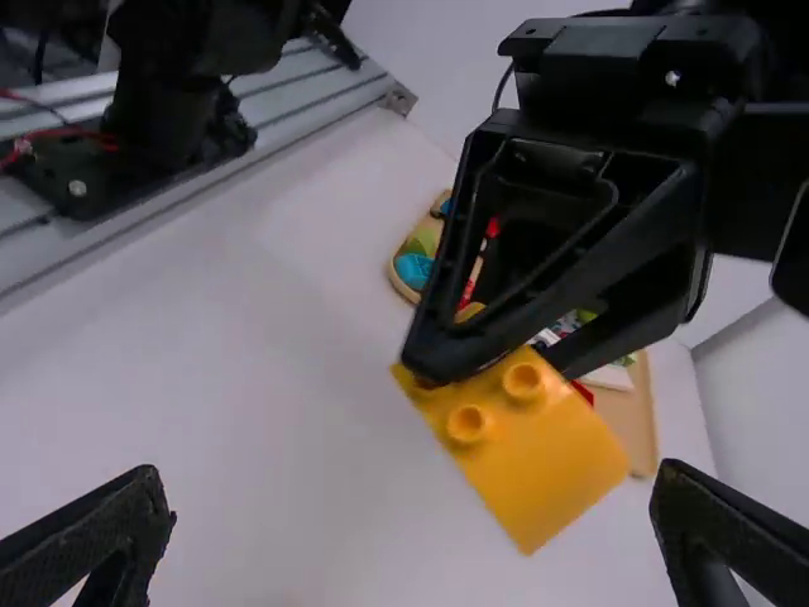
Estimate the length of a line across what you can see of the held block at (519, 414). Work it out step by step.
True size ≈ 3.1 cm
Opposite edges: (456, 464), (565, 380)
Size in the image = √((565 - 456)² + (464 - 380)²) = 138 px
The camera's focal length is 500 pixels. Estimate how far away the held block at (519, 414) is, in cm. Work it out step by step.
Depth = focal length × true size / size in the image = 500 × 3.1 / 138 = 11.2 cm
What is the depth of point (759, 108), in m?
0.132
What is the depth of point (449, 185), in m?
0.724
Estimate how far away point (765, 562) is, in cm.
6.6
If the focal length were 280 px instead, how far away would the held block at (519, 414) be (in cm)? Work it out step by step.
Depth = focal length × true size / size in the image = 280 × 3.1 / 138 = 6.3 cm
